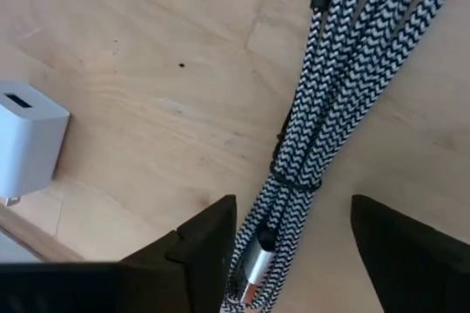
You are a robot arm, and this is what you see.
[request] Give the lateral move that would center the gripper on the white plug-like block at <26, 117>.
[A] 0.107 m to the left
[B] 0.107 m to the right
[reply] [A] 0.107 m to the left
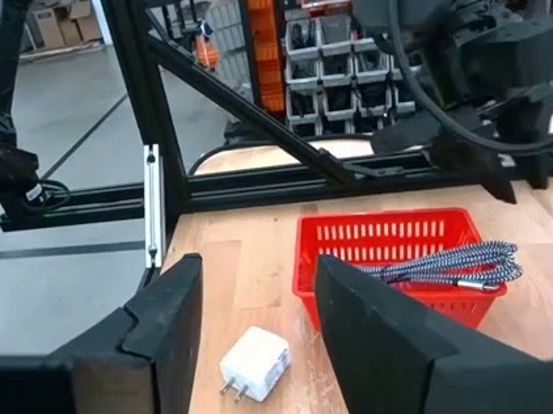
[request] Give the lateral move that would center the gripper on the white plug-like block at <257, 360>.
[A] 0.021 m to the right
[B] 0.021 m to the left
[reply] [A] 0.021 m to the right
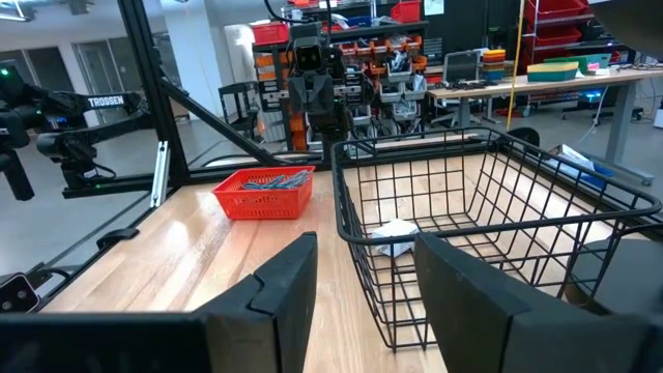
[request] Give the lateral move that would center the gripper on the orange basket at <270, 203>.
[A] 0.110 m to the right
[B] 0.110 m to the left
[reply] [B] 0.110 m to the left
